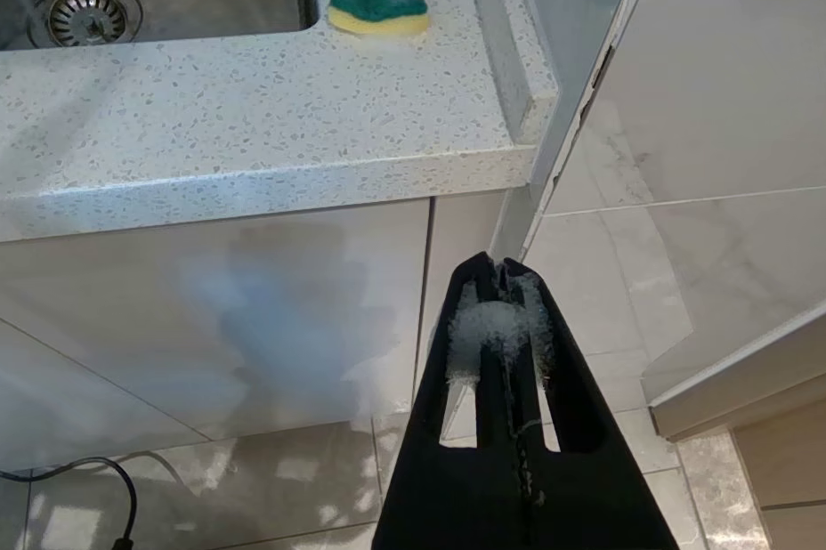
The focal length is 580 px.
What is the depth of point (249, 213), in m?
0.310
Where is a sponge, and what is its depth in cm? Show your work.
Position in the image: (378, 7)
Edges: (328, 6), (426, 6)
Span in the image = 426 − 328 = 98 px
True span ≈ 5.4 cm
Depth = focal length × true span / span in the image = 580 × 5.4 / 98 = 32.0 cm
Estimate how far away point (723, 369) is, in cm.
76.6
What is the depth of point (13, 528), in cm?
88.9
